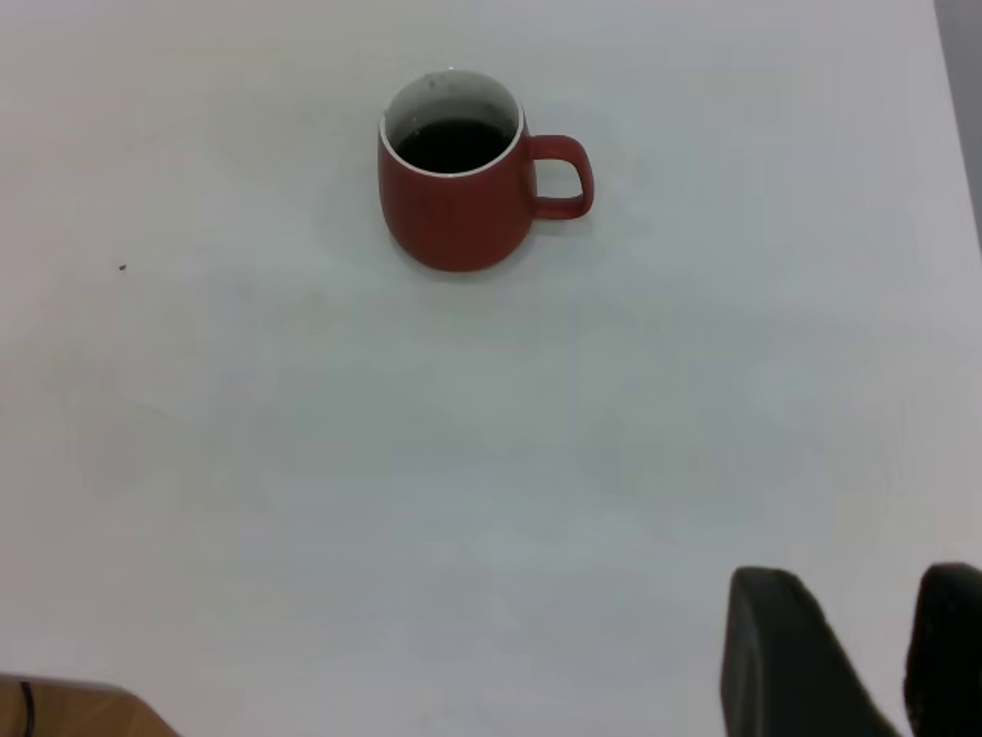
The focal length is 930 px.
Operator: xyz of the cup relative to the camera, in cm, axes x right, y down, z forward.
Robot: (-1.4, -8.8, 53.2)
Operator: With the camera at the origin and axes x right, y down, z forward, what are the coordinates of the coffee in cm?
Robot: (-2.2, -13.7, 55.9)
